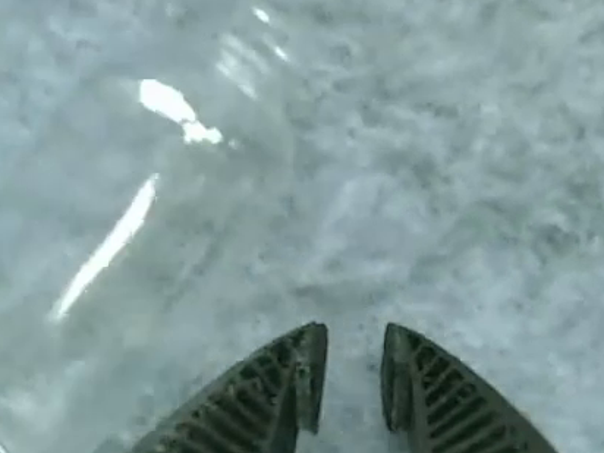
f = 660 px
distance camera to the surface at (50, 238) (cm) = 15.1
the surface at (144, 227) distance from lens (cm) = 14.5
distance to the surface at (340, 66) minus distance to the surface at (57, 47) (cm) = -2.2
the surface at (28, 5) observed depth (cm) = 16.2
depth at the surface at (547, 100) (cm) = 12.2
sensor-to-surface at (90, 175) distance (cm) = 15.1
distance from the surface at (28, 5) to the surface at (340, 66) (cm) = 7.7
